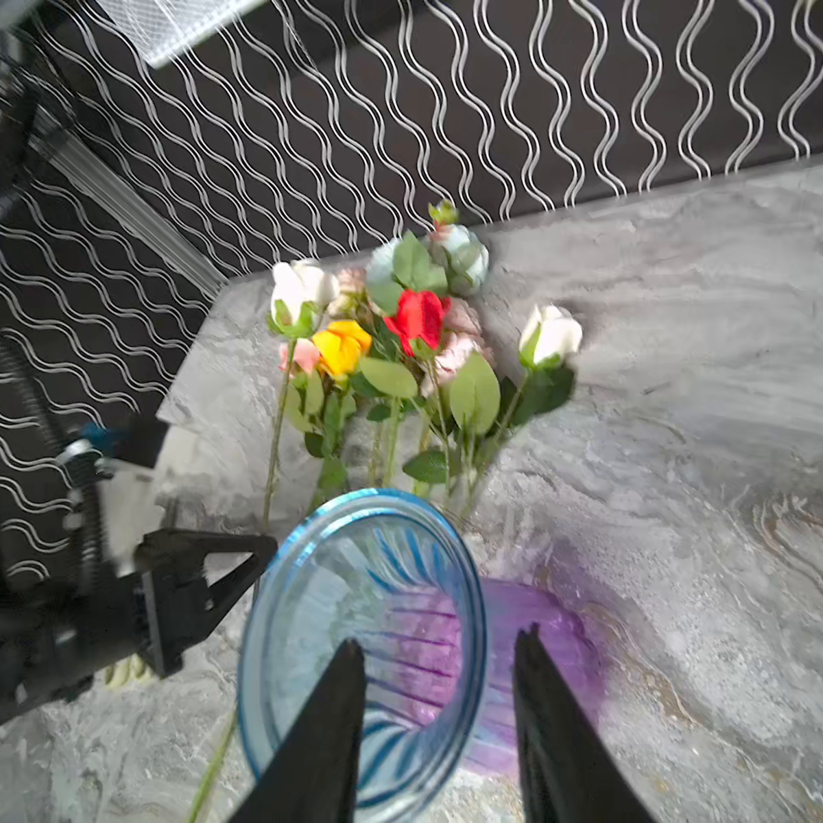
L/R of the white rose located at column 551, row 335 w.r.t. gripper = right
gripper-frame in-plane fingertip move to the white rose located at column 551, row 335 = 10 cm to the right, 5 cm down
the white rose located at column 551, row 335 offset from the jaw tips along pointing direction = 32 cm
